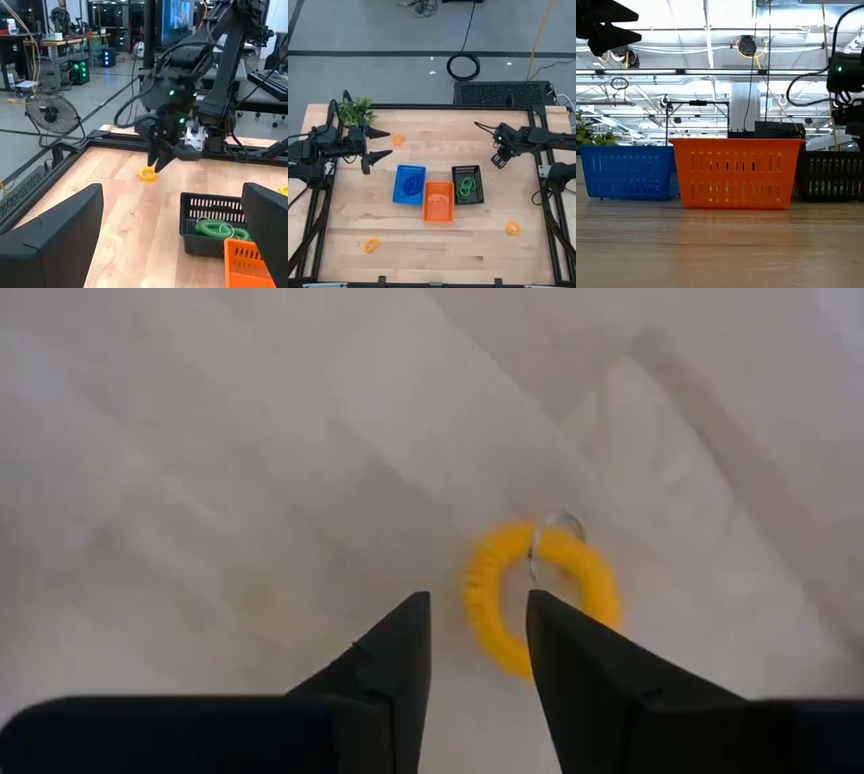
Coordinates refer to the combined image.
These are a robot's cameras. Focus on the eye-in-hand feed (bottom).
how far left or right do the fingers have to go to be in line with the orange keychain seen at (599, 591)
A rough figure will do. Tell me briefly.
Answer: 42mm to the right.
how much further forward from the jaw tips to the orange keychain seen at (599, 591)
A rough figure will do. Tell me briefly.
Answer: About 27mm.
